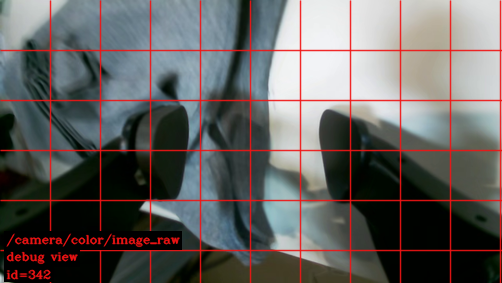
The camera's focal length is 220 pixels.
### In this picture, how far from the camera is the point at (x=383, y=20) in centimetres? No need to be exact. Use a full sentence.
Measured from the camera, the point at (x=383, y=20) is 9 cm away.

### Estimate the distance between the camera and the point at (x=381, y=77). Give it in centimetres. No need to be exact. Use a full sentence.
From the lens, the point at (x=381, y=77) is about 10 cm away.

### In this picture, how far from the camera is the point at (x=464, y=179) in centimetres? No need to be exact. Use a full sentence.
The z-distance from the camera to the point at (x=464, y=179) is 9 cm.

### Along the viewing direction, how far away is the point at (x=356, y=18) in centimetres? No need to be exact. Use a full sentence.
The picture puts the point at (x=356, y=18) at a depth of 9 cm.

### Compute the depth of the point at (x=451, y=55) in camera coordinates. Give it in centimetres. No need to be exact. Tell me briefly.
The depth at the point at (x=451, y=55) is 8 cm.

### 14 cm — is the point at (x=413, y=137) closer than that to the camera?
Yes.

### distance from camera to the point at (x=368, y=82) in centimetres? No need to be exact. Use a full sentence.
As far as I can tell, the point at (x=368, y=82) is 10 cm from the camera.

